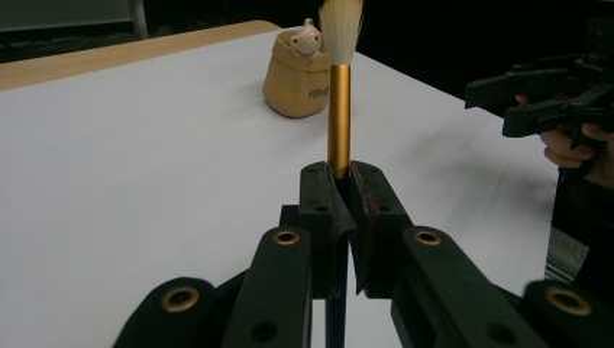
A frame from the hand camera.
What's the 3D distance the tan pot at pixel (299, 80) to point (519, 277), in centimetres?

28 cm

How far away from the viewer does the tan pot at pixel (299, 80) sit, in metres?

0.34 m

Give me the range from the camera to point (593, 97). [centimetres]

24 cm

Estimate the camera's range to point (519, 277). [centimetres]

27 cm

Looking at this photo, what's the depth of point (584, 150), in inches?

11 in

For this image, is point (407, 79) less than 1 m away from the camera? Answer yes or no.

Yes

